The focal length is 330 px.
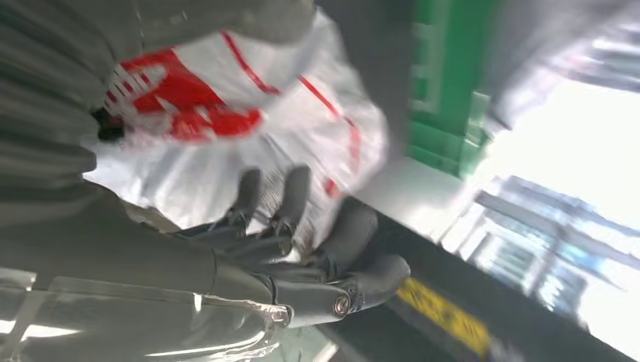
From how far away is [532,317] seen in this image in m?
0.27

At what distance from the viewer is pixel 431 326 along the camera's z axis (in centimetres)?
27.9

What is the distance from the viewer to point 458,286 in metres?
0.30

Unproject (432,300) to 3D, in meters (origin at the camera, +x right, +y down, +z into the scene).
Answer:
(0.103, 0.105, 0.294)

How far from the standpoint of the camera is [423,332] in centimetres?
27.7

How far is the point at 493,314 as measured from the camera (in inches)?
10.94

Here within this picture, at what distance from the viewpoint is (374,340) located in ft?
0.91

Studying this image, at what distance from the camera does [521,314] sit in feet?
0.90

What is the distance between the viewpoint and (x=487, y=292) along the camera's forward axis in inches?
11.47

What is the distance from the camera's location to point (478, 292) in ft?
0.96
